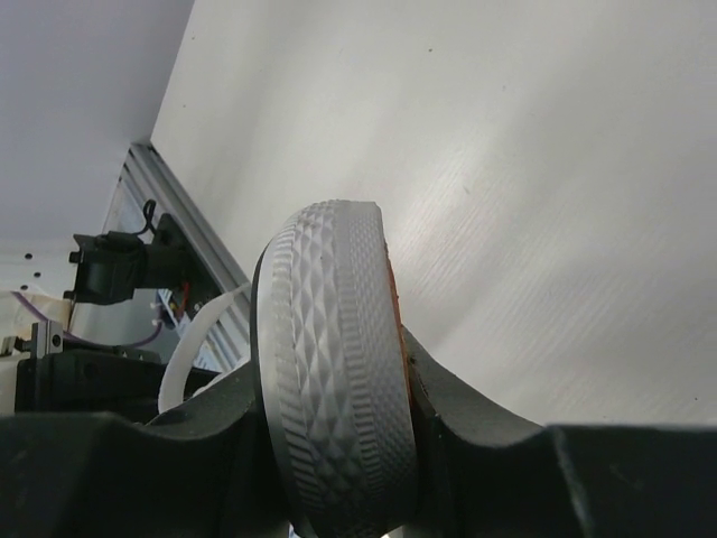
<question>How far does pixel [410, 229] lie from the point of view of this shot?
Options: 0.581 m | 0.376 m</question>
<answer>0.376 m</answer>
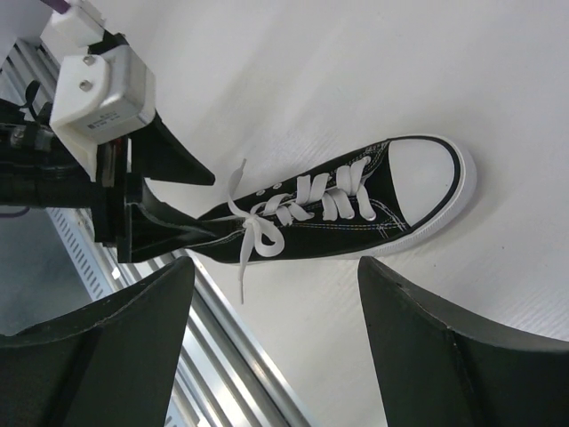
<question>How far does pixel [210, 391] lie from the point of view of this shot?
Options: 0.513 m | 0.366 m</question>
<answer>0.366 m</answer>
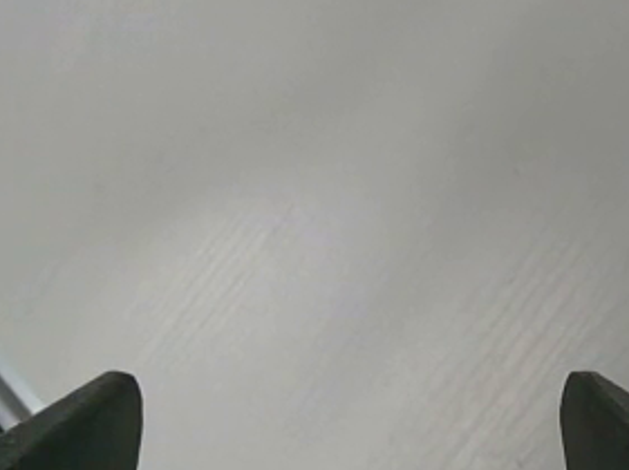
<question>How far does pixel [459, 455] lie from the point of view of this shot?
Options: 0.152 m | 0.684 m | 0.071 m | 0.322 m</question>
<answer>0.322 m</answer>
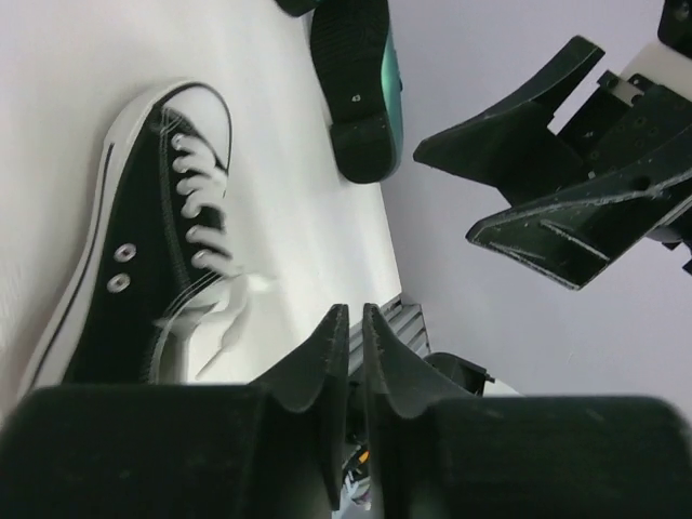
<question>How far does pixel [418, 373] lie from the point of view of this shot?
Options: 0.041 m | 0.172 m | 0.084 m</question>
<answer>0.084 m</answer>
